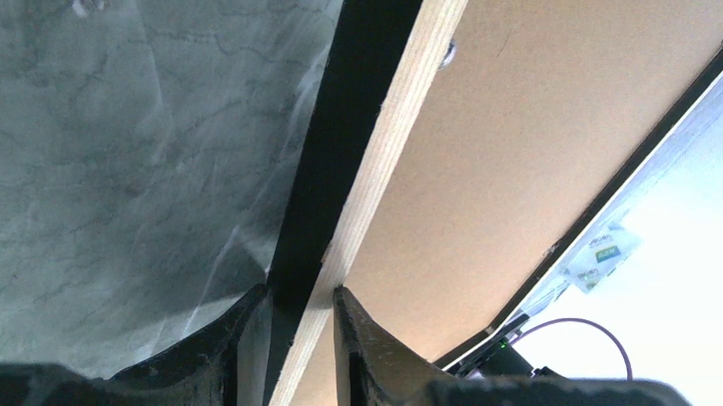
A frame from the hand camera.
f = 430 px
hmm, the brown backing board at (570, 72)... left of my hand or right?
Answer:
right
how far do the fingers have to go forward to get to the brown backing board at (570, 72)
In inches, please.
Answer:
3.2 in
